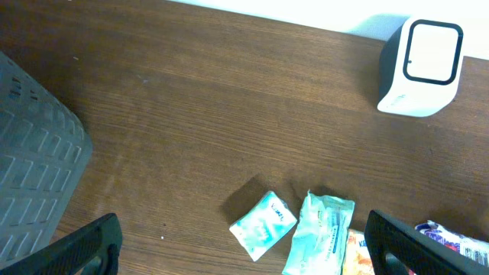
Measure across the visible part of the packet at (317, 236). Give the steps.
Real size: about 6.2 cm
Opposite edges: (295, 232), (345, 242)
Size in the image = sqrt((345 - 295)^2 + (242 - 232)^2) = 51 px
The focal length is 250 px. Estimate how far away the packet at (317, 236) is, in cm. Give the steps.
Distance = focal length * real size / size in the image = 250 * 6.2 / 51 = 30.4 cm
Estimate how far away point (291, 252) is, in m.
0.312
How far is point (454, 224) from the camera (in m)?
0.353
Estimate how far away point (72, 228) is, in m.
0.336
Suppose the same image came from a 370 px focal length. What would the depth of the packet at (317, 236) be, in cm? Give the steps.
Distance = focal length * real size / size in the image = 370 * 6.2 / 51 = 45.0 cm
